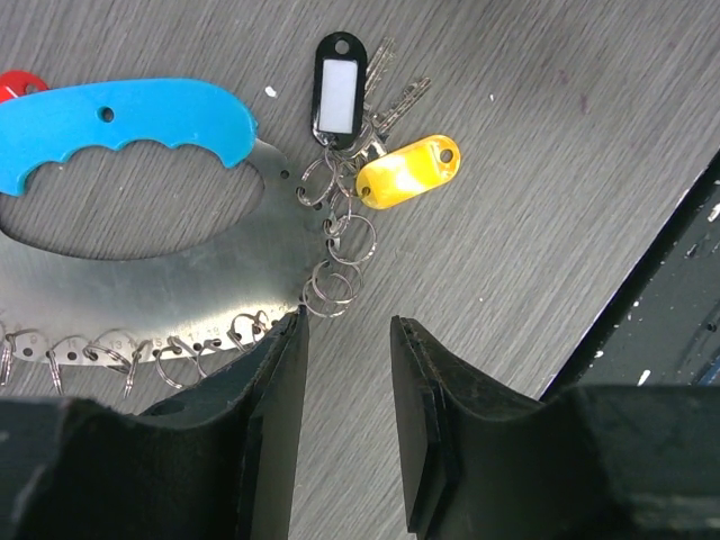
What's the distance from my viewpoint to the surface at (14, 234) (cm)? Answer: 19.3 centimeters
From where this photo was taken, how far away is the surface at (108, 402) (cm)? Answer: 21.2 centimeters
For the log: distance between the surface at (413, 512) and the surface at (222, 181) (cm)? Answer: 15.2 centimeters
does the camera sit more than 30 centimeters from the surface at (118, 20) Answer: No
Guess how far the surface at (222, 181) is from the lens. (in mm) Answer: 194 millimeters
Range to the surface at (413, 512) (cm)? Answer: 10.3 centimeters
